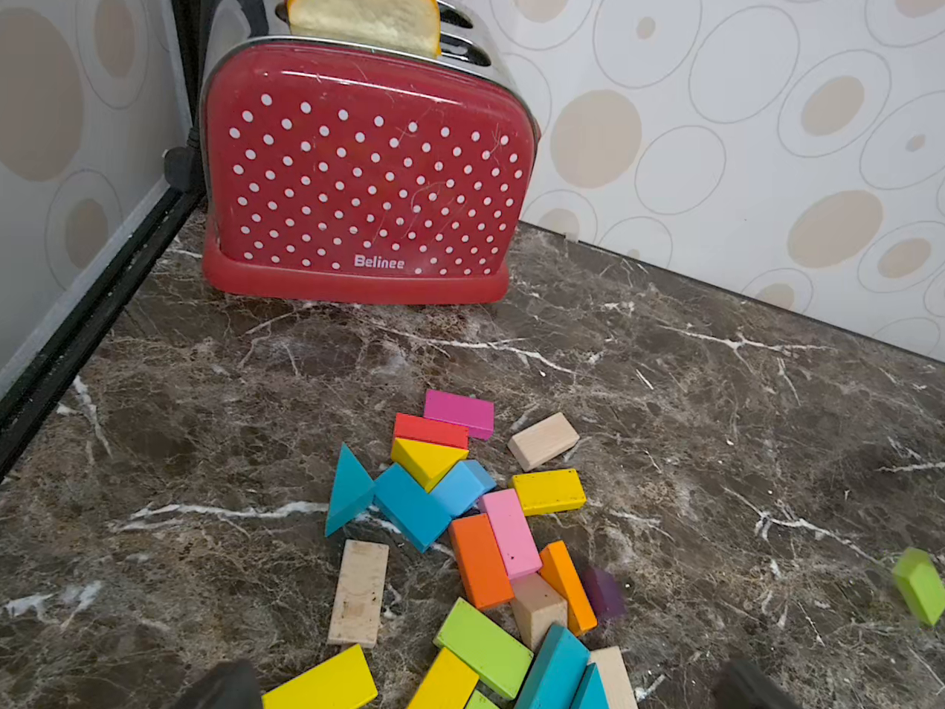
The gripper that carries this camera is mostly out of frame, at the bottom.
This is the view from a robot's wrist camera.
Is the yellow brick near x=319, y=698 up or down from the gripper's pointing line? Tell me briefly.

Move the gripper down.

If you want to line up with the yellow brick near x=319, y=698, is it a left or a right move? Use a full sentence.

In the photo, the yellow brick near x=319, y=698 is found to the left of the gripper.

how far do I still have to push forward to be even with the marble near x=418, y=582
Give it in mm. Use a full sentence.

Depth-wise, along the approach, the marble near x=418, y=582 lies in front of the fingers by 198 millimetres.

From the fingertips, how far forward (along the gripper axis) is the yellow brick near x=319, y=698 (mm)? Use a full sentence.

Depth-wise, along the approach, the yellow brick near x=319, y=698 lies in front of the fingers by 120 millimetres.

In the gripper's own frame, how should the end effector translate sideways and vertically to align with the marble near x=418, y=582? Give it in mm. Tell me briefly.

You'd move 44 millimetres left and 174 millimetres down.

